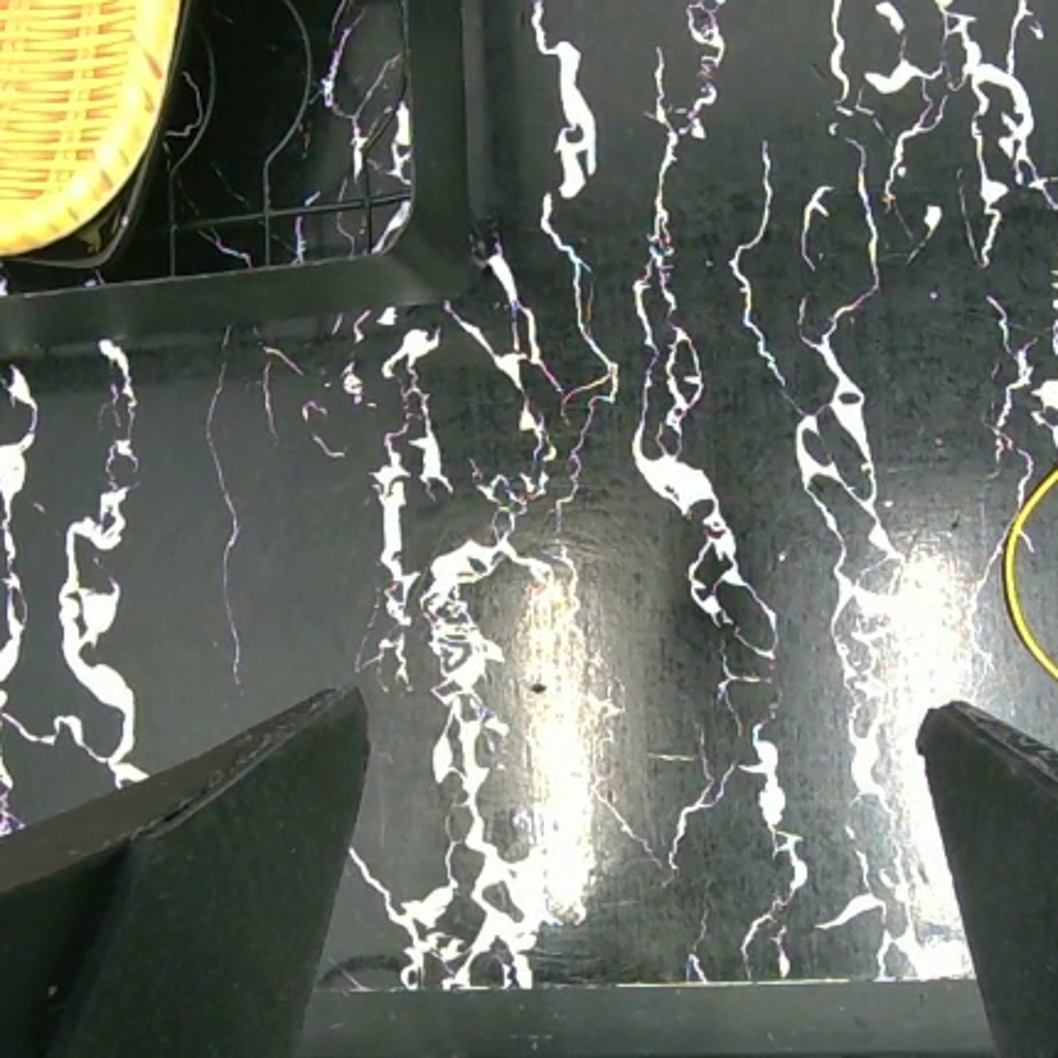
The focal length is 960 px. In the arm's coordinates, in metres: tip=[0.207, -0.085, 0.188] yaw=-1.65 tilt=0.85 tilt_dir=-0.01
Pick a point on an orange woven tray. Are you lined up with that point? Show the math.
Orange woven tray: at (15, 109)
Going straight down, the gripper lands at: (694, 647)
Offset right in the image ≈ -0.214 m
Offset up in the image ≈ 0.168 m
Image right, in the arm's axes = (cos(yaw), sin(yaw)) = (cos(-1.65), sin(-1.65)) = (-0.079, -0.997)
Image up, in the arm's axes = (-sin(yaw), cos(yaw)) = (0.997, -0.079)
Move = offset right × image right + offset up × image up = -0.214 × (-0.079, -0.997) + 0.168 × (0.997, -0.079) = (0.184, 0.200) m
New position = tip + move = (0.207, -0.085) + (0.184, 0.200) = (0.391, 0.115) m
Length of the move = √(0.184² + 0.200²) = 0.272 m
Lined up (within 0.02 m)? 0.272 ≥ 0.02, so no
